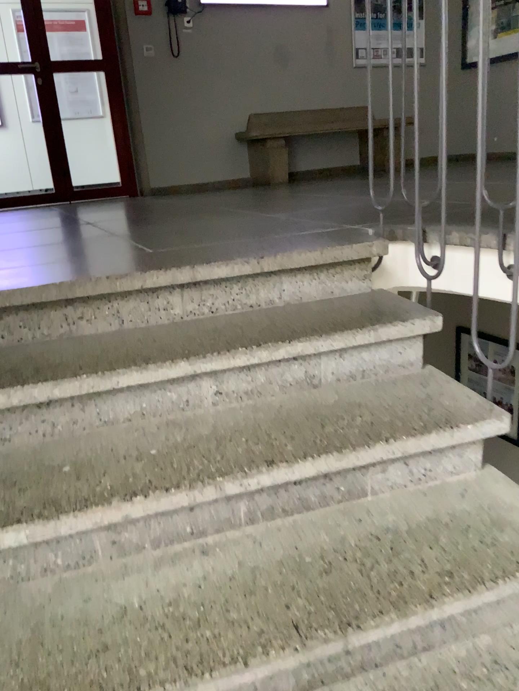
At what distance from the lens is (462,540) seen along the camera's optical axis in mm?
1191

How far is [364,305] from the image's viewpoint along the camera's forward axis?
1.69 meters

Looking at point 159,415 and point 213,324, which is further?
point 213,324

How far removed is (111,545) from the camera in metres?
1.19

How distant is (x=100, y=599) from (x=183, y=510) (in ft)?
0.75

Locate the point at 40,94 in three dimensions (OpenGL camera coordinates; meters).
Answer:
(-1.72, 1.93, -4.55)

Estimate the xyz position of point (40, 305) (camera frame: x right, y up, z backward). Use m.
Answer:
(-0.60, 0.09, -1.60)

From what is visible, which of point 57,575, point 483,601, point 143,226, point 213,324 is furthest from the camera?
point 143,226

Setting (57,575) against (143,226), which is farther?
(143,226)

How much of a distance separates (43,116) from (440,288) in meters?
3.95

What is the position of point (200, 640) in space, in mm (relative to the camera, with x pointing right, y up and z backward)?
(-101, -524, -1000)

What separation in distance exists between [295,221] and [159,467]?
140 cm

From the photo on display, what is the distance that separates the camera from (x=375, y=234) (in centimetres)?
208

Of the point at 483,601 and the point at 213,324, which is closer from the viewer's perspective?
the point at 483,601

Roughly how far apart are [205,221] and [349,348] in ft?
4.26

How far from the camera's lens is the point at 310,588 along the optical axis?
110 centimetres

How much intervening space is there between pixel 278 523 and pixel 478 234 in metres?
0.87

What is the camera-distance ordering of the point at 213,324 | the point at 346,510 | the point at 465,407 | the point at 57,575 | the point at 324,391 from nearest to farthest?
the point at 57,575 < the point at 346,510 < the point at 465,407 < the point at 324,391 < the point at 213,324

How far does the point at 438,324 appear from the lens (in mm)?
1609

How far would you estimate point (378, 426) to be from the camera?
136 cm

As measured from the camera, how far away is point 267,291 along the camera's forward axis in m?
1.76

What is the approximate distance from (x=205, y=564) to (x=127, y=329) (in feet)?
2.38

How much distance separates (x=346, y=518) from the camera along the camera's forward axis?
1286 millimetres
